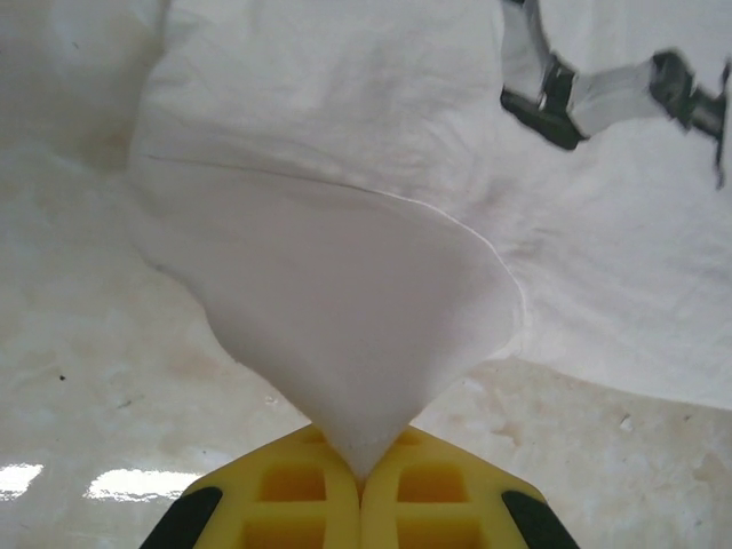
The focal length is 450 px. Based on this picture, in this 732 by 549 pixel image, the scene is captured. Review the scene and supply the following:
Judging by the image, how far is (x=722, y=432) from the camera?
369 mm

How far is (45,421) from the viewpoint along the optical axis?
0.628 ft

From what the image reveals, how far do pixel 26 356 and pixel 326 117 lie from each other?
0.584ft

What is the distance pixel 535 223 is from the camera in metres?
0.296

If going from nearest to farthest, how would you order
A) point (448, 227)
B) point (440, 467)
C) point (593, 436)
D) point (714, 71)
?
1. point (440, 467)
2. point (448, 227)
3. point (593, 436)
4. point (714, 71)

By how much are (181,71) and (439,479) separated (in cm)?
21.4

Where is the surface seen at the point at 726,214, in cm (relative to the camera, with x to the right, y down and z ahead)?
(30.3, -5.3, 36.6)

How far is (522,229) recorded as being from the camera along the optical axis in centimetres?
29.3

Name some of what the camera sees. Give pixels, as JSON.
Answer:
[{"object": "cloth", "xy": [343, 309]}]

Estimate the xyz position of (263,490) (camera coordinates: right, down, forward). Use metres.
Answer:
(-0.014, 0.032, 0.068)

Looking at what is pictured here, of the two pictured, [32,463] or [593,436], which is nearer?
[32,463]

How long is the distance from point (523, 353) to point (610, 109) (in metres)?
0.190

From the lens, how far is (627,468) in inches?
12.86

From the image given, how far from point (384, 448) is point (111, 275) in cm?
17.3

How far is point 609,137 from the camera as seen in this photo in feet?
1.057

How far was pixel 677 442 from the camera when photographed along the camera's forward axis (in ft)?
1.142

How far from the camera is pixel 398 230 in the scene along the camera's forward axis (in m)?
0.255

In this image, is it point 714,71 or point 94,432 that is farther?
point 714,71
